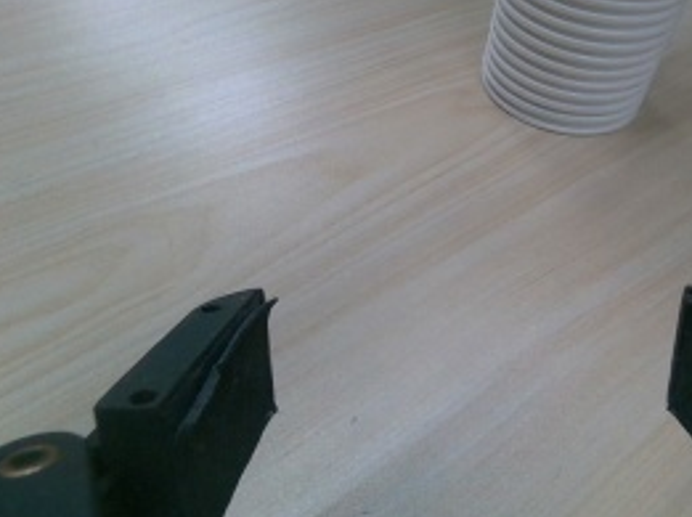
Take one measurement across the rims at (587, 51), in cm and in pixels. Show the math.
Physical size: about 6.8 cm
Edge pixels: (486, 51), (661, 51)
Size in pixels = 661 - 486 = 175 px
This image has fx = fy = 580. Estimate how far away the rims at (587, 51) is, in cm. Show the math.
Depth = focal length * physical size / size in pixels = 580 * 6.8 / 175 = 22.5 cm
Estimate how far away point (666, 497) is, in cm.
15.2
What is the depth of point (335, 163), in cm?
21.8
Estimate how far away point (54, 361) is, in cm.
15.9
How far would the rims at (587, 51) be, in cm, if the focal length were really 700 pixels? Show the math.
Depth = focal length * physical size / size in pixels = 700 * 6.8 / 175 = 27.2 cm
